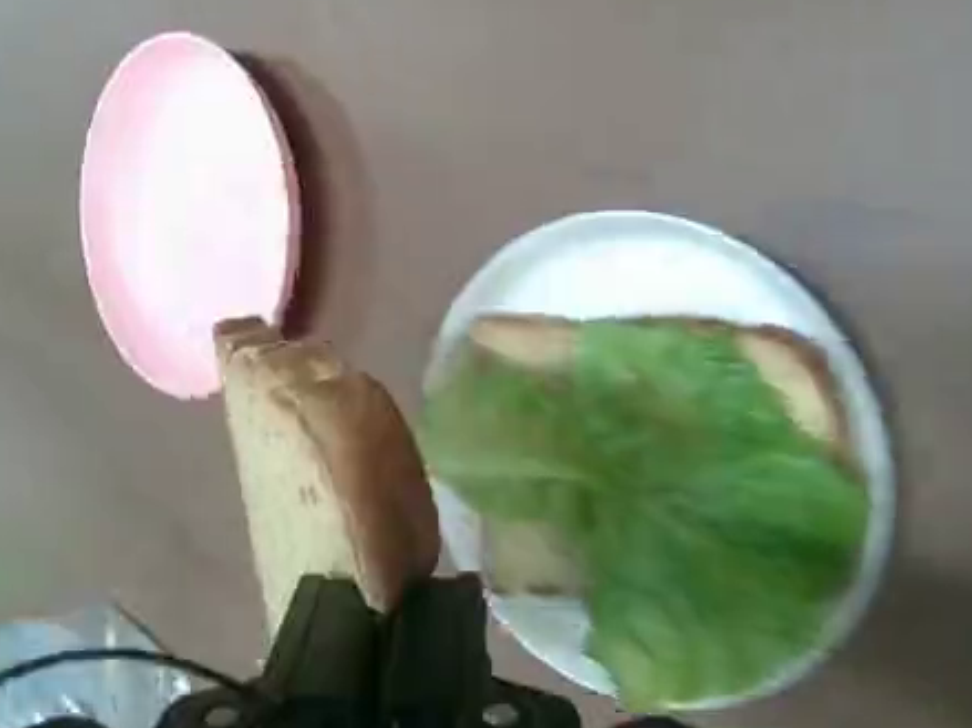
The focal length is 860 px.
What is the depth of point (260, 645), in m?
0.51
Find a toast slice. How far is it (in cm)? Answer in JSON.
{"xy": [530, 560], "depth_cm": 34.2}
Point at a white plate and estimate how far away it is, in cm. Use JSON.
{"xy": [598, 264], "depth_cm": 32.9}
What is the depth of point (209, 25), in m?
0.48
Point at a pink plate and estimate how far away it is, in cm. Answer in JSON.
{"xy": [189, 202], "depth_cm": 49.7}
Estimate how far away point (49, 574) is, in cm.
67.6
